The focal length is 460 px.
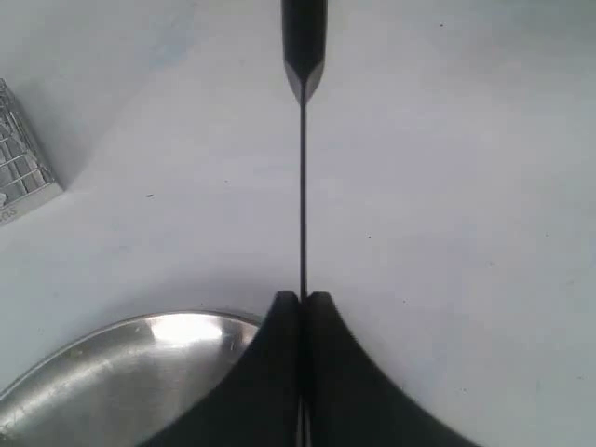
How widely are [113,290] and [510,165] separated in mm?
300

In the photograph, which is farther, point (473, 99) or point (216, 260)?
point (473, 99)

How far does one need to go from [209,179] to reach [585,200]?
27.3cm

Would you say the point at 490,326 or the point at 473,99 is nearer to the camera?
the point at 490,326

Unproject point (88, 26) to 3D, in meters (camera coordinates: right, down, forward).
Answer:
(-0.230, -0.195, 0.512)

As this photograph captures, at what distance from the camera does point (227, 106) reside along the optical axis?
41.3cm

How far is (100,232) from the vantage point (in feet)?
1.139

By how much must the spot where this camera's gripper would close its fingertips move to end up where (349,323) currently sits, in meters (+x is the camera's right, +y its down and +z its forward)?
(0.031, 0.043, 0.164)

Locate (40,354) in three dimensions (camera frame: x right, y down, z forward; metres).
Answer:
(-0.163, 0.096, 0.295)

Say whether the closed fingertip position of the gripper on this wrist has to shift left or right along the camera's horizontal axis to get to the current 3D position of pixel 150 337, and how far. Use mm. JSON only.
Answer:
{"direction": "left", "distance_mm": 91}

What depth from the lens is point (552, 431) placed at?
23.7 cm

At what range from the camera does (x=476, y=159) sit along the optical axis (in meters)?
0.352

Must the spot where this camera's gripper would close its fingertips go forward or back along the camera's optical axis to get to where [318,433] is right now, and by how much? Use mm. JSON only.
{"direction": "back", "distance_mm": 50}

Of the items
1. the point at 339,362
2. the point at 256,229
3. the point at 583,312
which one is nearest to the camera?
the point at 339,362

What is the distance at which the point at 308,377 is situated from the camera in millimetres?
94

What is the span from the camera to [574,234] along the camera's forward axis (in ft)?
0.996

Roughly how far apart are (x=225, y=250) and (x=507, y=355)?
0.618 feet

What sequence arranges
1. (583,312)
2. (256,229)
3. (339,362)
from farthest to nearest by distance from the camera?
(256,229), (583,312), (339,362)

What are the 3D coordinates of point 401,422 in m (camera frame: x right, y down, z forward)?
(0.015, 0.031, 0.065)

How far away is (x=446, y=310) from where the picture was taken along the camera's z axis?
281 mm

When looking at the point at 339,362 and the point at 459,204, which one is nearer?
the point at 339,362

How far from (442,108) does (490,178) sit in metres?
0.083

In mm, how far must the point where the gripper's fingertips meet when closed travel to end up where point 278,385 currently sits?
45

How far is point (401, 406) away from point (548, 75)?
41.2cm

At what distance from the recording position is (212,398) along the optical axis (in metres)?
0.071

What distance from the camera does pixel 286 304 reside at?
0.350 ft

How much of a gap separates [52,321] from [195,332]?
104mm
